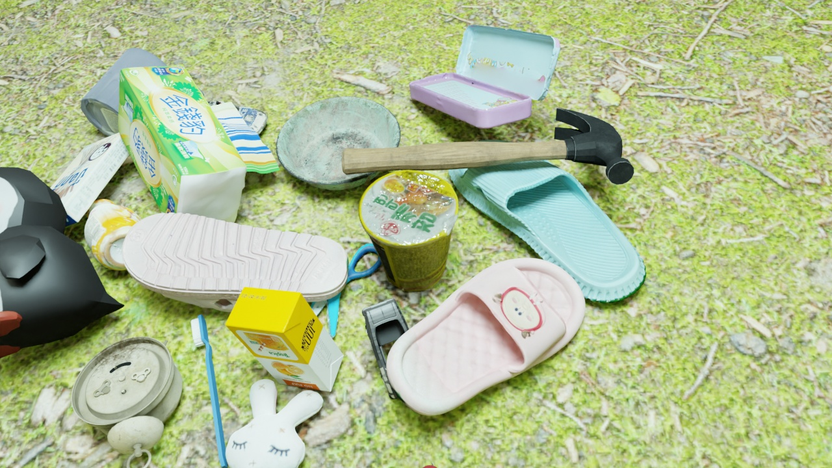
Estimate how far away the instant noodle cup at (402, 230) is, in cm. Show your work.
Endpoints: (407, 170), (408, 291)
True span ≈ 12.7 cm
Span in pixels = √((408 − 407)² + (291 − 170)²) = 121 px
Focal length ≈ 600 px
Depth = focal length × true span / span in pixels = 600 × 12.7 / 121 = 63.0 cm
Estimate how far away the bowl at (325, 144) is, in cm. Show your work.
Endpoints: (276, 143), (399, 143)
True span ≈ 15.8 cm
Span in pixels = 399 − 276 = 123 px
Depth = focal length × true span / span in pixels = 600 × 15.8 / 123 = 77.1 cm
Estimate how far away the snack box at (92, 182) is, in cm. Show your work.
Endpoints: (119, 134), (63, 206)
True span ≈ 11.3 cm
Span in pixels = √((119 − 63)² + (206 − 134)²) = 91 px
Depth = focal length × true span / span in pixels = 600 × 11.3 / 91 = 74.5 cm
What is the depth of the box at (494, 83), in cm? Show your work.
Endpoints: (410, 83), (550, 82)
True span ≈ 17.6 cm
Span in pixels = √((550 − 410)² + (83 − 82)²) = 140 px
Depth = focal length × true span / span in pixels = 600 × 17.6 / 140 = 75.4 cm
